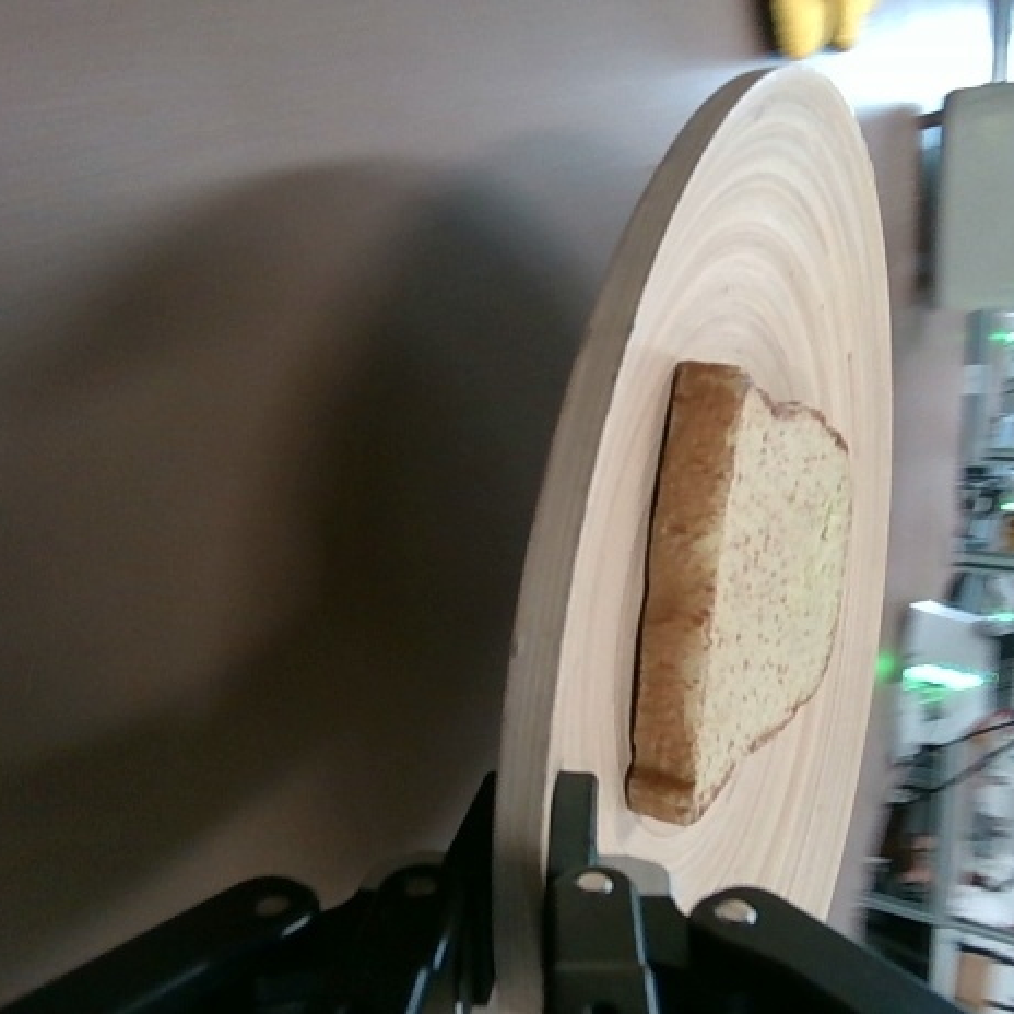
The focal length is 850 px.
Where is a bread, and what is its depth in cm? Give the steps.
Pixel: (750, 514)
Endpoints: (723, 785), (764, 394)
Size in pixels = sqrt((764 - 723)**2 + (785 - 394)**2) = 393 px
Physical size ~ 10.6 cm
Distance from the camera = focal length * physical size / size in pixels = 850 * 10.6 / 393 = 22.9 cm
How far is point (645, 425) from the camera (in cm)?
19.7
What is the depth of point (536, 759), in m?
0.13
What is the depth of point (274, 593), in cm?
18.7
